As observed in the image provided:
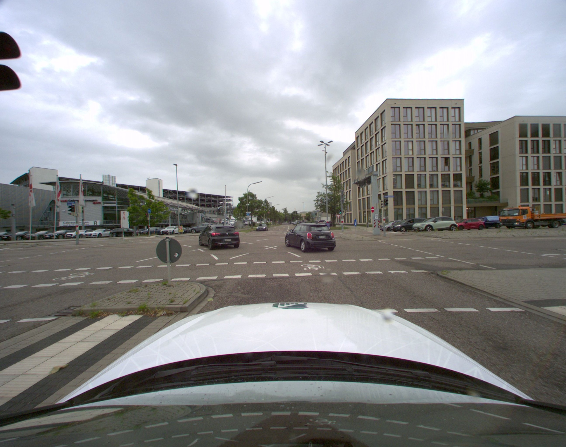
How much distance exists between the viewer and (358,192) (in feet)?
198

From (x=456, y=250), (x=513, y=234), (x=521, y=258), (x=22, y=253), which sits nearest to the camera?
(x=521, y=258)

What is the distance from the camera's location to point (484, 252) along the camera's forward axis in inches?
376

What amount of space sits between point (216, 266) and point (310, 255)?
4.13 meters

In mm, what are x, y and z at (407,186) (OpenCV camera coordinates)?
(25313, -7457, 44479)

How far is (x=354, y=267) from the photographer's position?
698 cm

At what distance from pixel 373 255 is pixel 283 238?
10245 mm

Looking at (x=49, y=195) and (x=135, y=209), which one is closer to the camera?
(x=135, y=209)

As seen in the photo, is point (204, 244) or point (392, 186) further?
point (392, 186)

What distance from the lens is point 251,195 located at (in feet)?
144

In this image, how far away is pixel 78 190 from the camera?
2946 cm

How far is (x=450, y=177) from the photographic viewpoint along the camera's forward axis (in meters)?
45.1

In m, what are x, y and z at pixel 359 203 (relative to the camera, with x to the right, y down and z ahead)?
(20.55, -5.20, 60.30)

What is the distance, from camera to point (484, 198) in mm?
48126

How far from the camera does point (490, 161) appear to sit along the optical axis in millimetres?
51691

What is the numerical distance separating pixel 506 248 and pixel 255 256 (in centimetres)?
1209

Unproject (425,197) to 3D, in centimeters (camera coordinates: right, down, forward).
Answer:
(2947, -521, 4502)

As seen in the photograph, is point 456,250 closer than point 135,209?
Yes

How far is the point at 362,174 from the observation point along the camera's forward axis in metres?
23.8

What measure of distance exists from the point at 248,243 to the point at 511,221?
107ft

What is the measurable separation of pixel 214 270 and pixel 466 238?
16991 mm

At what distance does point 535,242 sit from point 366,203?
4409 cm

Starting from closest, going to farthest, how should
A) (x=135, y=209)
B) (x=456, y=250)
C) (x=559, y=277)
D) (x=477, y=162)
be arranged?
(x=559, y=277)
(x=456, y=250)
(x=135, y=209)
(x=477, y=162)
